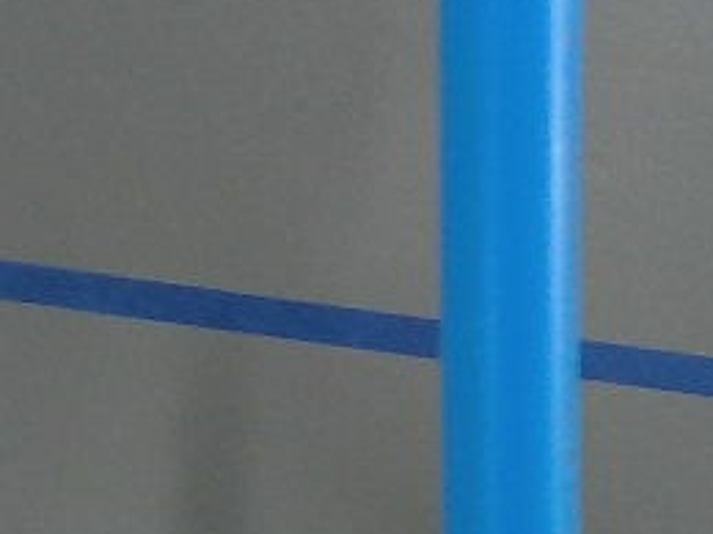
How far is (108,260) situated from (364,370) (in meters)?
0.068

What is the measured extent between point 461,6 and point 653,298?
20.7cm

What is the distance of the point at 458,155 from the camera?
115mm

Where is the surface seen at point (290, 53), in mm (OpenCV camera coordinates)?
(-16, -52, 305)

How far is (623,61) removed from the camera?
301mm

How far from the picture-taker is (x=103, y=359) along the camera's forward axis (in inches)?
12.35

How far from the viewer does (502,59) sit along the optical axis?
4.35 inches

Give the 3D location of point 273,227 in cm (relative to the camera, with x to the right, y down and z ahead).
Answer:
(-2.0, -1.0, 30.9)

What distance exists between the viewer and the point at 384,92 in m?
0.305

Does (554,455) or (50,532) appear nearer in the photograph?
(554,455)

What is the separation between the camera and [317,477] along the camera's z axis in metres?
0.314

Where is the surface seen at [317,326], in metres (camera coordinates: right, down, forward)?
(-0.009, 0.014, 0.310)

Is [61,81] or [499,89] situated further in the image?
[61,81]

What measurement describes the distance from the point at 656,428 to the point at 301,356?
88mm

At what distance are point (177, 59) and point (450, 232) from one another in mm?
201

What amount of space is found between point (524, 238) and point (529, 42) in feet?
0.057

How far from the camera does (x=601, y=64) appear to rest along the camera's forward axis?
302 mm

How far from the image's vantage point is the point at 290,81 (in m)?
0.305

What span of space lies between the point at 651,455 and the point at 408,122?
0.329ft

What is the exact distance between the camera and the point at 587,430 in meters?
0.310

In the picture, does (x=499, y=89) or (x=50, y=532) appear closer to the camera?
(x=499, y=89)
